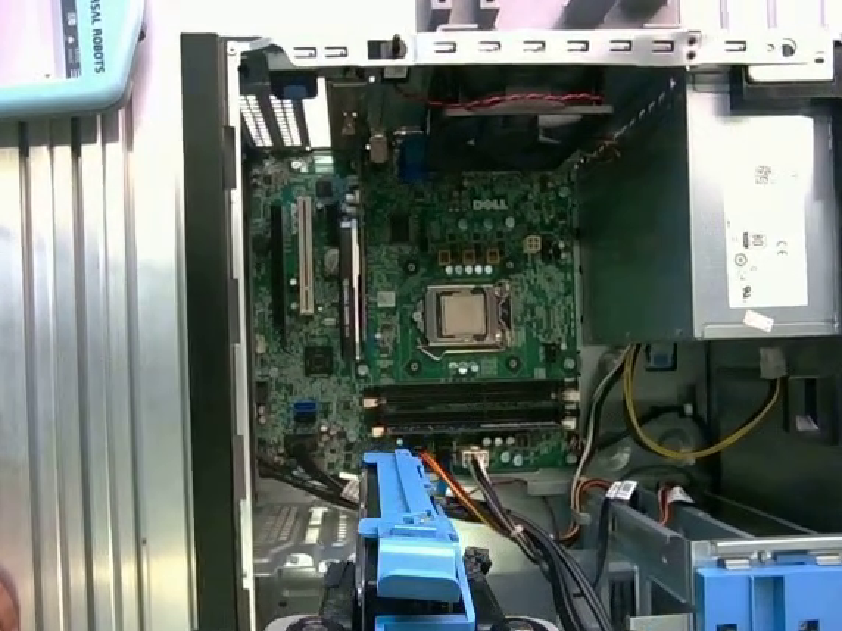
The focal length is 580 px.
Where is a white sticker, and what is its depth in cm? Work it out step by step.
Location: (764, 202)
Opposite edges: (766, 137), (766, 306)
Apparent span = 306 - 137 = 169 px
Physical span ≈ 8.9 cm
Depth = focal length * physical span / apparent span = 580 * 8.9 / 169 = 30.5 cm
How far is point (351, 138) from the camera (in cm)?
40.7
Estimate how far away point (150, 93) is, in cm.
44.7
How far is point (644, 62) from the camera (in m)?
0.287
